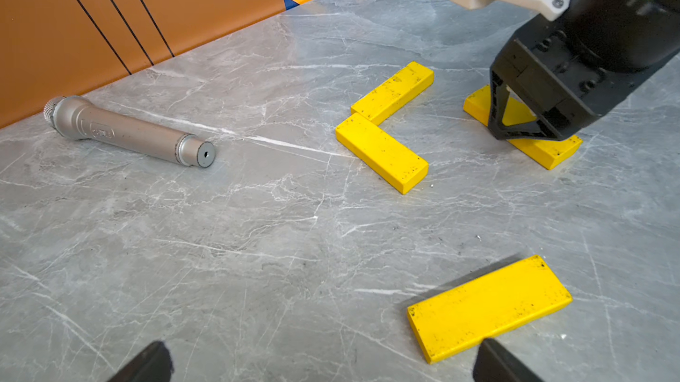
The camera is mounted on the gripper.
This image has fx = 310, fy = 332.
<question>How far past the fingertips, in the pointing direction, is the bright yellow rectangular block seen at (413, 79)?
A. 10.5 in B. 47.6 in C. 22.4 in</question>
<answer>A</answer>
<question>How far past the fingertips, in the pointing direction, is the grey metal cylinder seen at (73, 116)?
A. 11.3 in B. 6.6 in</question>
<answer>A</answer>
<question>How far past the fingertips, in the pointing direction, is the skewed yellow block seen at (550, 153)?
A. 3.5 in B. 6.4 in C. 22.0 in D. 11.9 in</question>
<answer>B</answer>
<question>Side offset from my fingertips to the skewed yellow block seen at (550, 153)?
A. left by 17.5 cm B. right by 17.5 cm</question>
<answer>B</answer>
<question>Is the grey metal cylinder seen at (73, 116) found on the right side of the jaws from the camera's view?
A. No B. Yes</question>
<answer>A</answer>
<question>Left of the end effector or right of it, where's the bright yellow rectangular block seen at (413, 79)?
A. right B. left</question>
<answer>A</answer>
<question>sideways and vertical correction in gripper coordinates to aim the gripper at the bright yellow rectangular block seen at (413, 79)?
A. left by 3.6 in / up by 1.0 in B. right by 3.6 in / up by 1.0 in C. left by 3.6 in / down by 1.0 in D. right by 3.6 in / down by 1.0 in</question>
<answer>B</answer>
